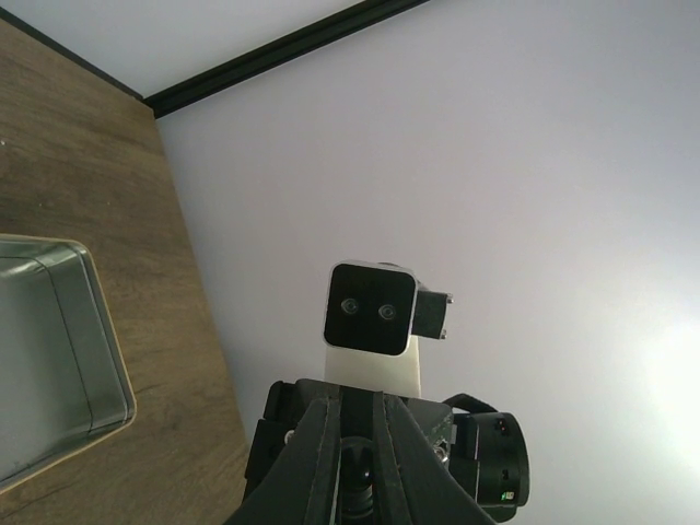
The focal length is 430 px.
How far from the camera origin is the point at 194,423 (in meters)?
0.569

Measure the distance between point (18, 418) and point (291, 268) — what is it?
448mm

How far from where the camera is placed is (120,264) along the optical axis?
1.761 ft

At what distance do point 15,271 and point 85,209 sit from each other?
0.450 ft

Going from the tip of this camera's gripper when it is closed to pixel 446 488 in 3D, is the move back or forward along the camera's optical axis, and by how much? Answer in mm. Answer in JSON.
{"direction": "back", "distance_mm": 39}

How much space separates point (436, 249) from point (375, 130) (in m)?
0.230

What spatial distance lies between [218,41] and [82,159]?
307 millimetres

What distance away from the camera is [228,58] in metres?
0.743

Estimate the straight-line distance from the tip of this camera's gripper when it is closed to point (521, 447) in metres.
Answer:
0.202

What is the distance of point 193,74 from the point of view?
2.479ft

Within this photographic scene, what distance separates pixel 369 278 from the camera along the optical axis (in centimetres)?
20.4

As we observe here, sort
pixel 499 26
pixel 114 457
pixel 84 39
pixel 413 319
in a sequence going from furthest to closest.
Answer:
pixel 499 26 → pixel 84 39 → pixel 114 457 → pixel 413 319

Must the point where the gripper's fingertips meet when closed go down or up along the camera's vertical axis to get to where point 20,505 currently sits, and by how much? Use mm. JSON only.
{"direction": "down", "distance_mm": 154}

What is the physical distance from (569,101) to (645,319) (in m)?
0.367

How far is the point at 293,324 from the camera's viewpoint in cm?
74.3

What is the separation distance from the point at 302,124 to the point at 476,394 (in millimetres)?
547

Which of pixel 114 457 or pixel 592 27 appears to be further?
pixel 592 27

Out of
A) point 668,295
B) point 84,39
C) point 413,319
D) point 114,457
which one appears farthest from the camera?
point 668,295

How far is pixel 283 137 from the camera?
759mm

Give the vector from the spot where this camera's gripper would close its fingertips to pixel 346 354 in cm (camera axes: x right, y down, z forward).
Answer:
(-0.5, 0.8, 11.4)

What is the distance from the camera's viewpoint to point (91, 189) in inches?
20.81

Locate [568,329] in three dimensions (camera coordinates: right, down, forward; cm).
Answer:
(34.0, 10.1, 67.7)

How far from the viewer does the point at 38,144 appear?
18.55 inches

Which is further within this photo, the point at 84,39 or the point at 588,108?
the point at 588,108

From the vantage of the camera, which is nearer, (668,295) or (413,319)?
(413,319)

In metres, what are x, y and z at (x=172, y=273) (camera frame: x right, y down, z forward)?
(-0.272, 0.012, 0.637)

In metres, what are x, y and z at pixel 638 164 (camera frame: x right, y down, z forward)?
(0.446, -0.160, 0.666)
